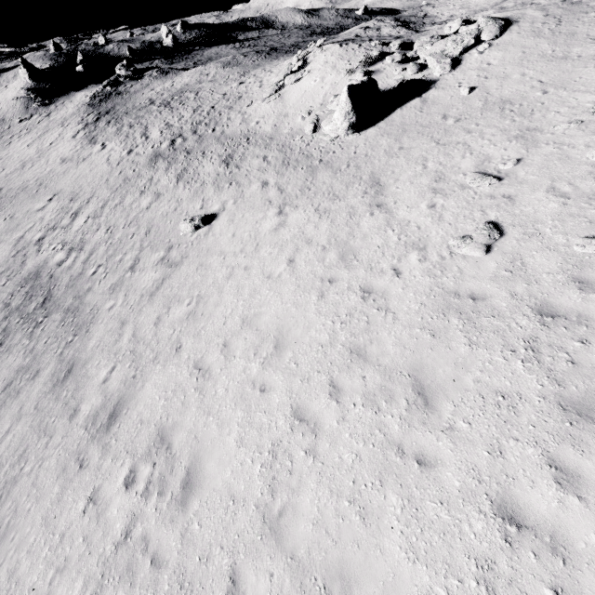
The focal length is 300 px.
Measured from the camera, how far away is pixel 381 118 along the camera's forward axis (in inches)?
647

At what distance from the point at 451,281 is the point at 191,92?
38227 millimetres

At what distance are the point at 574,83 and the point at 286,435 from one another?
1717 centimetres

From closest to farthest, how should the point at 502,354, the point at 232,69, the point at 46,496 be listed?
the point at 502,354 < the point at 46,496 < the point at 232,69

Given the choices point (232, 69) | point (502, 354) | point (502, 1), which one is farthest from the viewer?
point (232, 69)

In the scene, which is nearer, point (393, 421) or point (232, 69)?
point (393, 421)

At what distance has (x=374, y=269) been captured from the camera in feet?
31.4

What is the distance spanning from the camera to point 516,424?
539 cm

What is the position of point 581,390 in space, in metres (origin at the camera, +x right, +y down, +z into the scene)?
(5.09, 1.67, 5.33)

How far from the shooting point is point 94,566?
22.2ft

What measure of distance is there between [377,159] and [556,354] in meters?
11.4

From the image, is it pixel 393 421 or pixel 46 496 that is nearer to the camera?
pixel 393 421

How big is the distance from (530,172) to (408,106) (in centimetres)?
913

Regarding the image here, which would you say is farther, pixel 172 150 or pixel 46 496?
pixel 172 150

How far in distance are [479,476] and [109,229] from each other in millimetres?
22431

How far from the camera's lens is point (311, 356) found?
825 cm

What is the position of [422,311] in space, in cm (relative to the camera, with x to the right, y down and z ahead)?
(327, 38, 779)

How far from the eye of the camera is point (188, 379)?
950 cm

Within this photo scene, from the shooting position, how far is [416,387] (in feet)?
21.5

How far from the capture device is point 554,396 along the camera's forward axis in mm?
5438

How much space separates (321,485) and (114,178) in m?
27.2

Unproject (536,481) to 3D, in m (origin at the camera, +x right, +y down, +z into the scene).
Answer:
(3.85, 2.96, 4.79)

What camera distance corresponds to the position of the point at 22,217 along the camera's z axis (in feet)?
77.5
